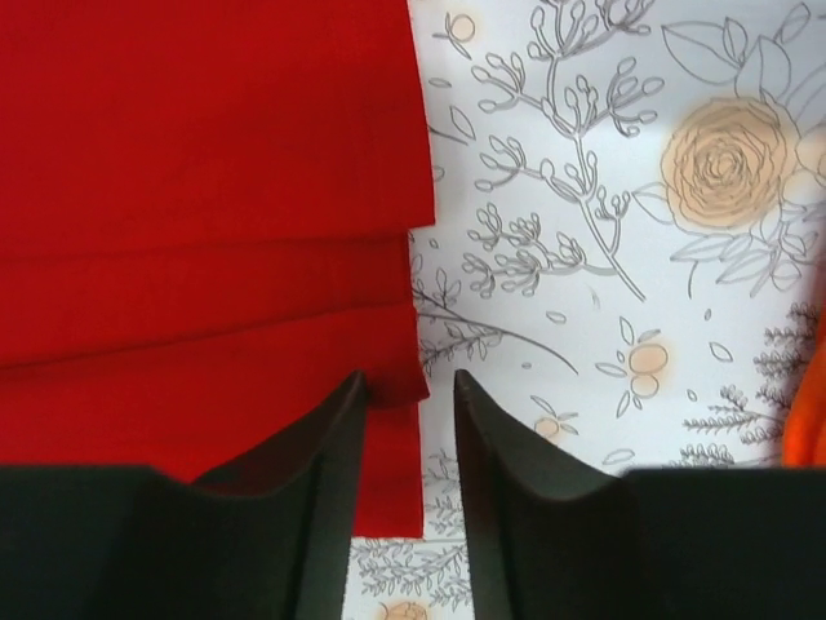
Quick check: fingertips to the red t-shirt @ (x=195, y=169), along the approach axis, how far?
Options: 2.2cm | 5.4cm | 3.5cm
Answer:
5.4cm
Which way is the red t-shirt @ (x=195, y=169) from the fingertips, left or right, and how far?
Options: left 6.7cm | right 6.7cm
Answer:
left 6.7cm
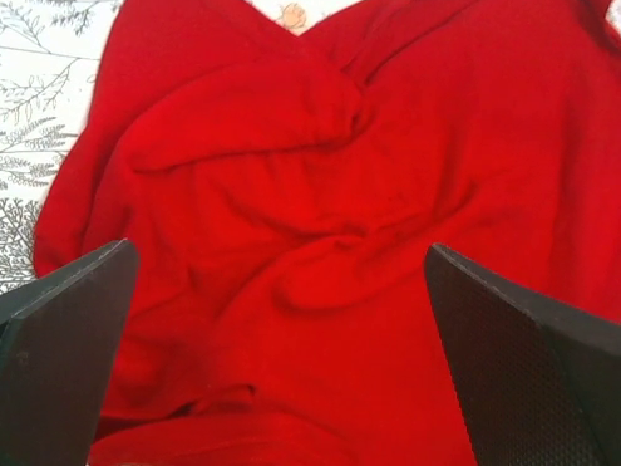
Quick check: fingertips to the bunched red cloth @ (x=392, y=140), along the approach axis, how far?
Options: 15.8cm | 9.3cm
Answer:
15.8cm
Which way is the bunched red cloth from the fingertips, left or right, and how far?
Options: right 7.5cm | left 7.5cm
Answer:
right 7.5cm
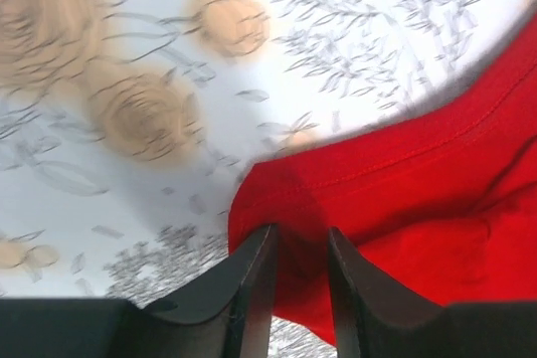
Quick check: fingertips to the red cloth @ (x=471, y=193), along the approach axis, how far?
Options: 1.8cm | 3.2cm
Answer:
1.8cm
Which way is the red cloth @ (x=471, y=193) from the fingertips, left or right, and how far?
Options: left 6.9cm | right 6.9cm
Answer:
right 6.9cm
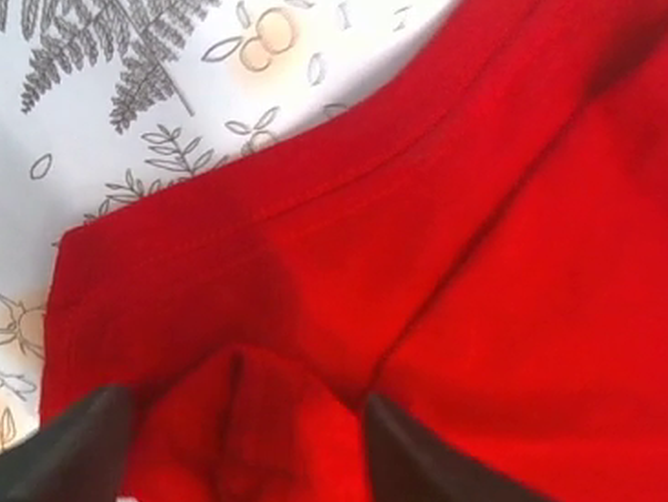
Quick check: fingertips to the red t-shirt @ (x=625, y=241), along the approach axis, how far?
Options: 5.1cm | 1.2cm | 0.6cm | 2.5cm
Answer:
5.1cm
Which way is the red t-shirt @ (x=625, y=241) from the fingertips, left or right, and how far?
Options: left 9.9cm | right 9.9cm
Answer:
right 9.9cm
